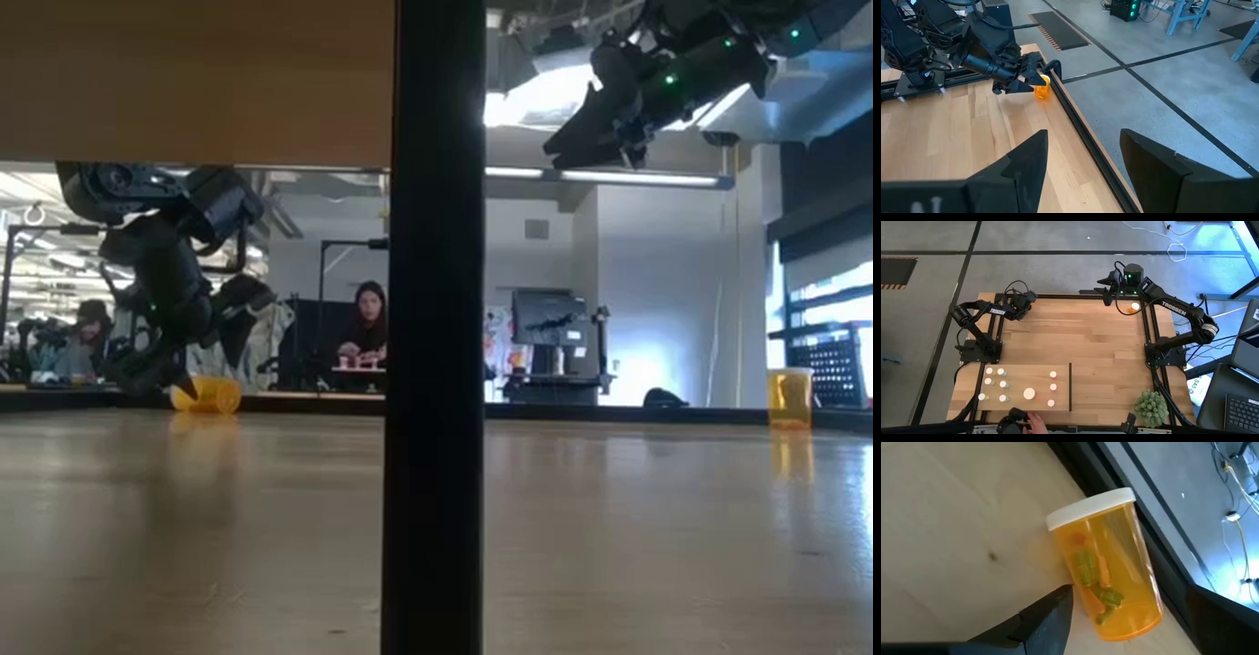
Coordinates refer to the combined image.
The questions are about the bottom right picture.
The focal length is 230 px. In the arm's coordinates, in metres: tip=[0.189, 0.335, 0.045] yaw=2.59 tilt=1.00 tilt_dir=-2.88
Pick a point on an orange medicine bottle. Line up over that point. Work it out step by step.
Orange medicine bottle: pixel (1107, 569)
Spot straight below the gripper: (1121, 597)
Error right in the picture ≈ -0.007 m
Error up in the picture ≈ 0.013 m
Picture right, in the arm's axes = (cos(yaw), sin(yaw)) = (cos(2.59), sin(2.59)) = (-0.852, 0.524)
Picture up, in the arm's axes = (-sin(yaw), cos(yaw)) = (-0.524, -0.852)
Move = error right * picture right + error up * picture up = -0.007 * (-0.852, 0.524) + 0.013 * (-0.524, -0.852) = (-0.001, -0.015) m
New position = tip + move = (0.189, 0.335) + (-0.001, -0.015) = (0.188, 0.320) m
Length of the move = sqrt((-0.001)^2 + (-0.015)^2) = 0.015 m
Lined up before the move (within 0.02 m)? 0.015 < 0.02, so yes
